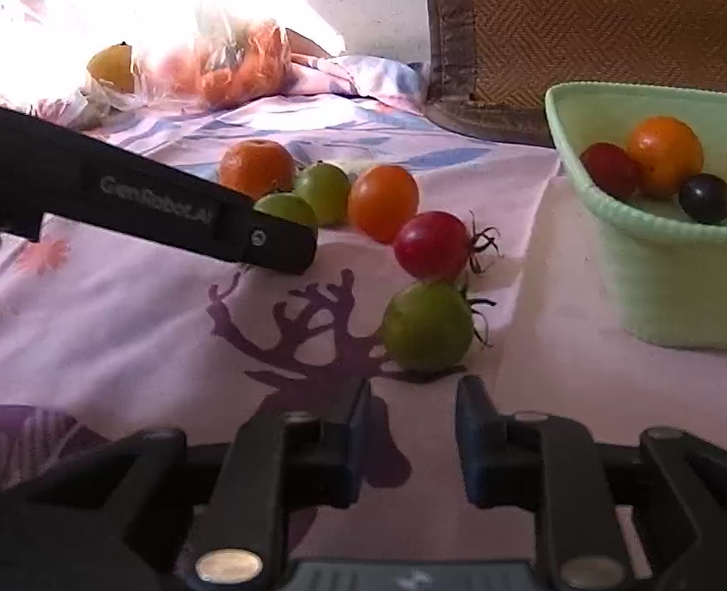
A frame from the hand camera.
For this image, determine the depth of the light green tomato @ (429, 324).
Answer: 179 millimetres
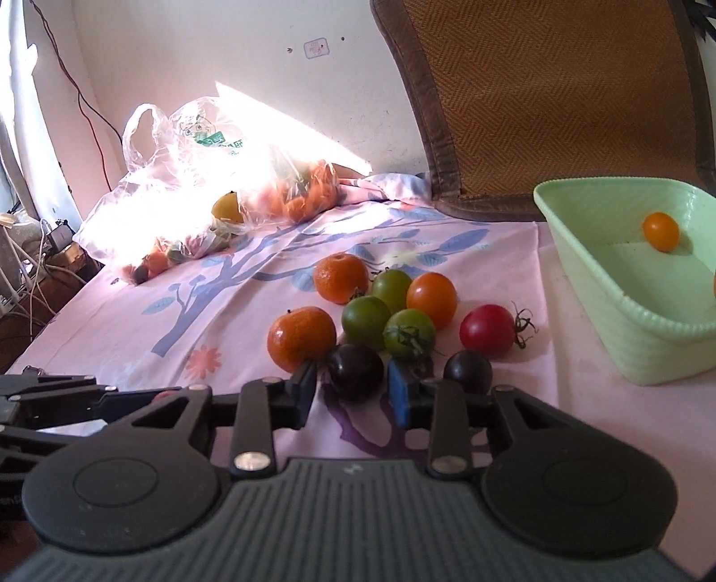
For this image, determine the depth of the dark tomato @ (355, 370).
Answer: 146 millimetres
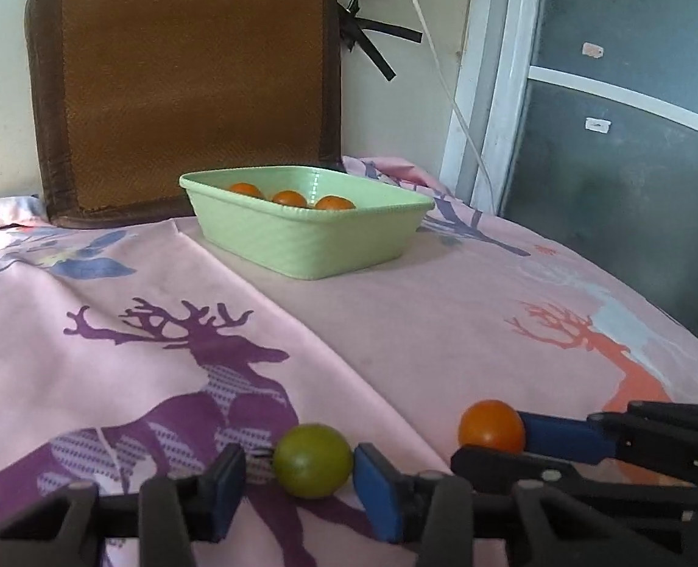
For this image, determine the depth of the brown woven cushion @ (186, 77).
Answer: 455 millimetres
